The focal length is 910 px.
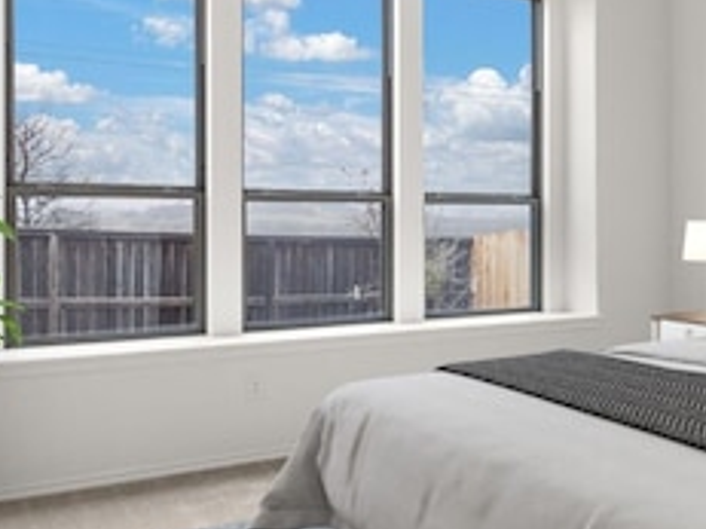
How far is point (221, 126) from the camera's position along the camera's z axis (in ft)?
15.3

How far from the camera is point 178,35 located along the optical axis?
15.4 ft

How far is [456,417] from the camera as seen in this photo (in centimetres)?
241

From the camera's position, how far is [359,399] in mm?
2834

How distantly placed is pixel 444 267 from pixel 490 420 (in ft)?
9.72

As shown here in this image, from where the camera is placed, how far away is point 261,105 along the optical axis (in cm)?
486

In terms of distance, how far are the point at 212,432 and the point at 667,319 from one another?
2.25m

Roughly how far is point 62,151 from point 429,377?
2395 millimetres

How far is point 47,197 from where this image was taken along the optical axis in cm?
456

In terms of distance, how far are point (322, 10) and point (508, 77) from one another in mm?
1180

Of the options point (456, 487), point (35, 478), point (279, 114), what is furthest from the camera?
point (279, 114)

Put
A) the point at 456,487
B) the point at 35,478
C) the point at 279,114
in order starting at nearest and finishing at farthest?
the point at 456,487
the point at 35,478
the point at 279,114

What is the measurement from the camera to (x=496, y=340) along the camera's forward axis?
496cm

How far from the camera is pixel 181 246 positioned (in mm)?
4740

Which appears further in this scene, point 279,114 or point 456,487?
point 279,114

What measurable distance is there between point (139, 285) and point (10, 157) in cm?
79

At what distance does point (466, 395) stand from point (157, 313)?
7.93ft

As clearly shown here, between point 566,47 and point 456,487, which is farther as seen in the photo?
point 566,47

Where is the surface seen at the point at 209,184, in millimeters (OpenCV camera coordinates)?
(-648, -394, 4685)

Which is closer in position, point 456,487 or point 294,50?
point 456,487

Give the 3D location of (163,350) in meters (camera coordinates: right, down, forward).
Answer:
(-0.78, 0.37, 4.32)

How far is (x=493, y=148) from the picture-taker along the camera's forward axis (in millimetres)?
5363

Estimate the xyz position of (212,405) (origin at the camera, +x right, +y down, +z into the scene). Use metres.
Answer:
(-0.59, 0.63, 4.41)
